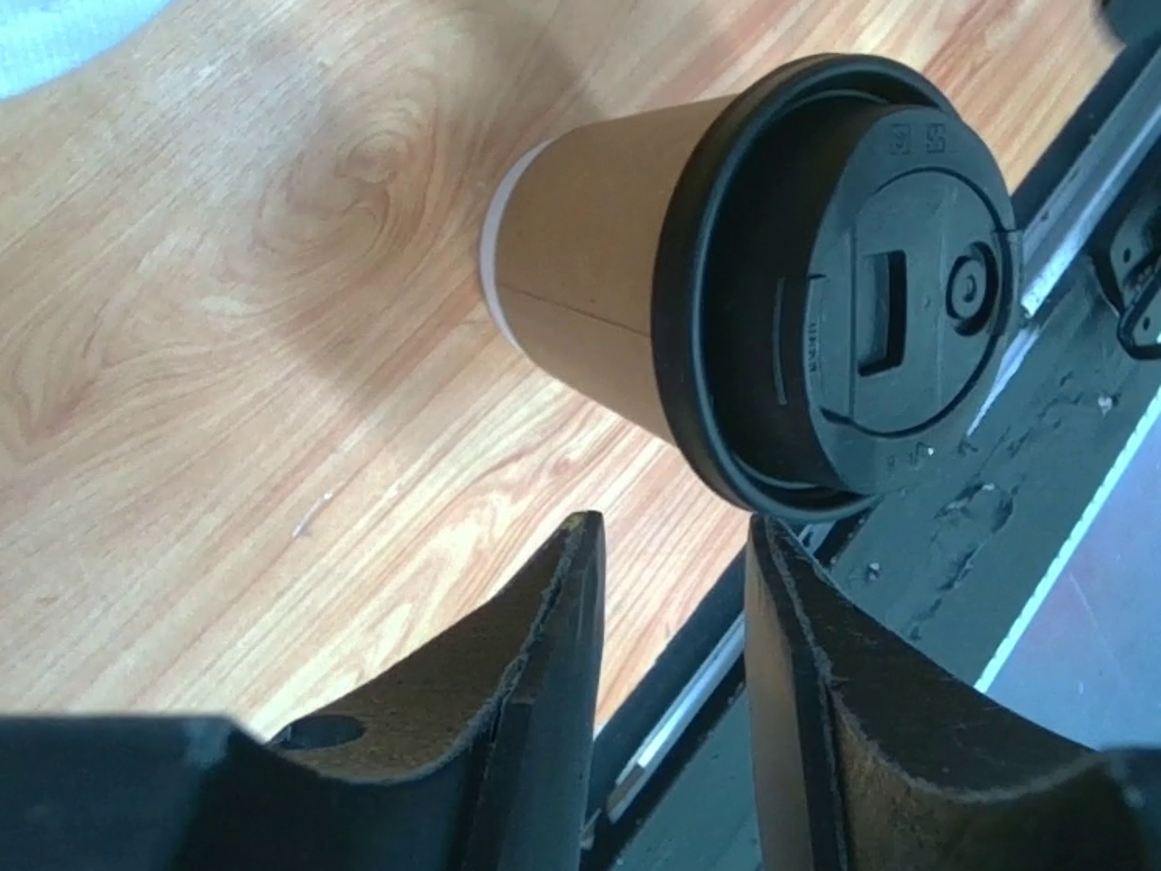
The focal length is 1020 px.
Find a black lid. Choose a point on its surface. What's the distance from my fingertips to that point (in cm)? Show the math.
Where the fingertips would meet: pixel (674, 543), depth: about 14.9 cm
Black lid: pixel (834, 284), depth: about 17.1 cm
Forward = object depth - fingertip depth = 17.1 - 14.9 = 2.2 cm
Right of the fingertips: about 2.7 cm
Down from the fingertips: about -4.1 cm
Straight-line distance = sqrt(forward^2 + right^2 + down^2) = sqrt(2.2^2 + 2.7^2 + (-4.1)^2) = 5.4 cm
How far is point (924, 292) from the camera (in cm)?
18.7
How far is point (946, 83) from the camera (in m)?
0.34
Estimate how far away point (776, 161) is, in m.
0.17
